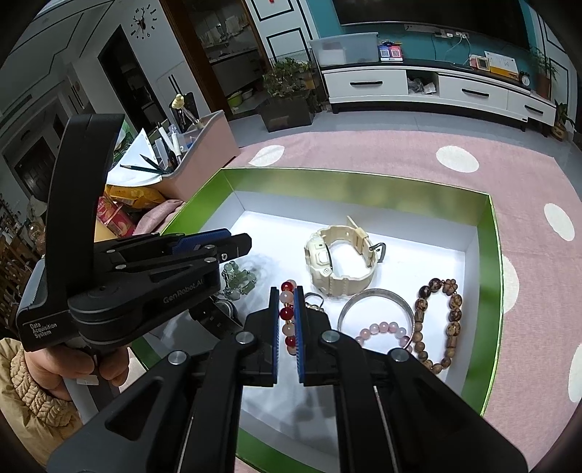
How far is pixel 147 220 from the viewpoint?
0.348 meters

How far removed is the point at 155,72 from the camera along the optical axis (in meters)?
1.834

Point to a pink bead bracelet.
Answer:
(382, 329)

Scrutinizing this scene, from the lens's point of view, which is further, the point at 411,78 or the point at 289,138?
the point at 411,78

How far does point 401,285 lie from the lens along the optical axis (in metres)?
0.170

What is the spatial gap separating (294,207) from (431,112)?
167.3 cm

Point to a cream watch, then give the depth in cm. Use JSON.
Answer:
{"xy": [338, 258], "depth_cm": 20.8}

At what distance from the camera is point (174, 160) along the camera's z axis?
13.67 inches

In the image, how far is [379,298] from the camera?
0.555 ft

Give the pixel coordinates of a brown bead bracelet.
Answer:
(440,320)

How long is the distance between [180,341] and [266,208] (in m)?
0.183

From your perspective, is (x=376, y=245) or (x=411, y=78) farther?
(x=411, y=78)

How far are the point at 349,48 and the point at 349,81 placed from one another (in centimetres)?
26.2

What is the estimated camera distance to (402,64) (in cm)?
101.9

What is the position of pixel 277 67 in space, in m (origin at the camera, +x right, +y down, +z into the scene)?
(-0.084, -1.349, 1.417)

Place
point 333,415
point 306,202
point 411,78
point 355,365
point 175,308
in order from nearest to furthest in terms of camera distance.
point 355,365 < point 175,308 < point 333,415 < point 306,202 < point 411,78

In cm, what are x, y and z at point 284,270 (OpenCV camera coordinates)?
(-0.4, 3.3, 21.9)

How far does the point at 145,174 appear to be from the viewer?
32.9cm

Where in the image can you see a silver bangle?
(375,298)

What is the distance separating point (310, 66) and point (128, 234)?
175.6cm

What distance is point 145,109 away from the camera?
9.241 ft
